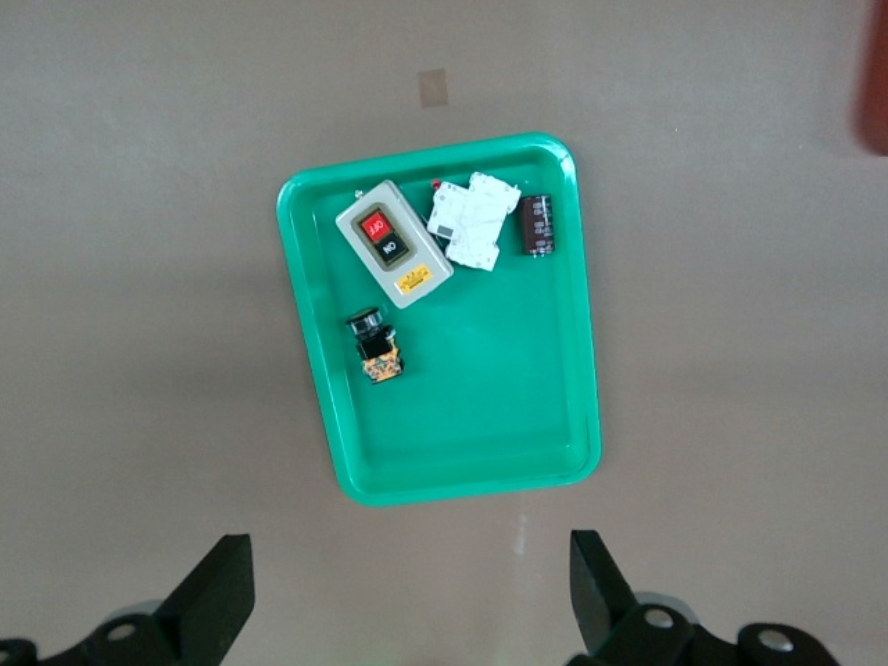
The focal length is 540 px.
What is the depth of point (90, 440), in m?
0.571
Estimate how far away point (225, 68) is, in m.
0.471
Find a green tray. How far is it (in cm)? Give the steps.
Location: (491, 405)
Edge pixels: (421, 150), (467, 494)
Apparent size = √((467 - 421)² + (494 - 150)²) = 347 px
Physical size ≈ 33.2 cm
Depth = focal length × physical size / apparent size = 540 × 33.2 / 347 = 51.7 cm
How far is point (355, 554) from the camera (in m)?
0.593
